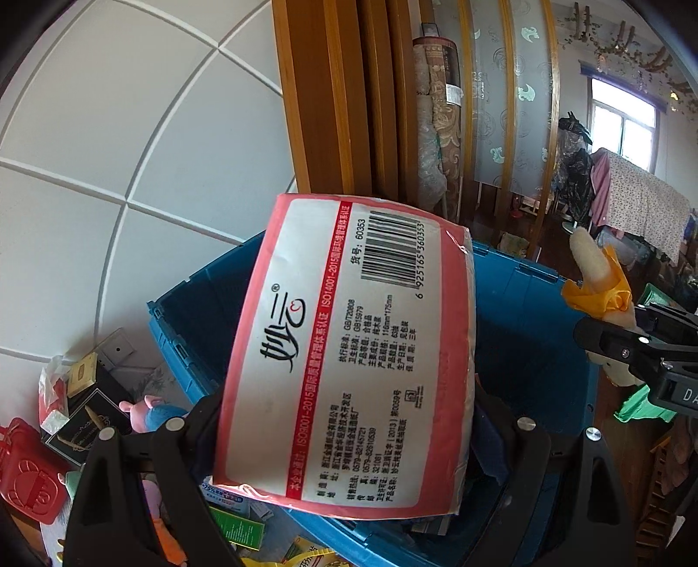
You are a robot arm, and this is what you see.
How far off is pixel x=192, y=258 from whoever took this picture?
roughly 594 mm
Quick one: depth of pixel x=340, y=455?
roughly 66 mm
Pixel x=173, y=307 farther than pixel x=406, y=391 by?
roughly 301 mm
From this vantage point, how far off is pixel x=482, y=129?
roughly 1008 mm
Work out how far pixel x=467, y=394 is from the camera's viewpoint.
roughly 77 mm
What's the depth of pixel x=383, y=359 in this frame?
roughly 78 mm
